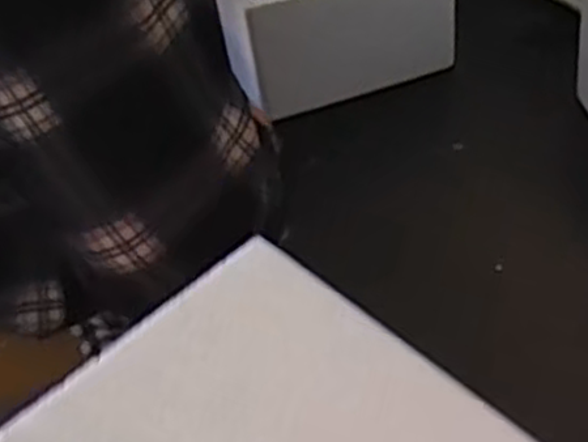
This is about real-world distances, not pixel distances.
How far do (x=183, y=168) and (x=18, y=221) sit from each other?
13.0 cm

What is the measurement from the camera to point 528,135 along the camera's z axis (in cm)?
88.9

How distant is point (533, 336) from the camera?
2.280 feet

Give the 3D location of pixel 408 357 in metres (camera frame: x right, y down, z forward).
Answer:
(0.035, 0.042, 0.287)

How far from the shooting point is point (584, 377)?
67.2cm

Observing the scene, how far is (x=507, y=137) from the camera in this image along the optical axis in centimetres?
89.1

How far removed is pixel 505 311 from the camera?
0.71 meters

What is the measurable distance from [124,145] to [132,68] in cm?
4.1

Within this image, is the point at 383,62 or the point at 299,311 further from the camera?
the point at 383,62

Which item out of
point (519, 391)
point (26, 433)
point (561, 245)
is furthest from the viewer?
point (561, 245)

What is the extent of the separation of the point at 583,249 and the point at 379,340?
519mm

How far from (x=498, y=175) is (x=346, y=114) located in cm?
17.7

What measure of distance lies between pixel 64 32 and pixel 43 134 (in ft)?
0.18

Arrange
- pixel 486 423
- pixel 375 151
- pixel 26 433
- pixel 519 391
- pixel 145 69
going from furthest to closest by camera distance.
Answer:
1. pixel 375 151
2. pixel 519 391
3. pixel 145 69
4. pixel 486 423
5. pixel 26 433

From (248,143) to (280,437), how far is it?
0.28 metres

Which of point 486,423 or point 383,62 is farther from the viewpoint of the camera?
point 383,62

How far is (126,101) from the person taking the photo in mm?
454

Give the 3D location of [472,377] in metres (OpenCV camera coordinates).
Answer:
(0.131, 0.115, 0.675)

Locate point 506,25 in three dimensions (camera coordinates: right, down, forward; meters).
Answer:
(0.239, -0.220, 1.041)

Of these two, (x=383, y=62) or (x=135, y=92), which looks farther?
(x=383, y=62)

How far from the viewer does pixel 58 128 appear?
1.494ft

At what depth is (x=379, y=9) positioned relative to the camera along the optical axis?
908 mm

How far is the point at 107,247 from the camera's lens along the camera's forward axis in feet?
1.62
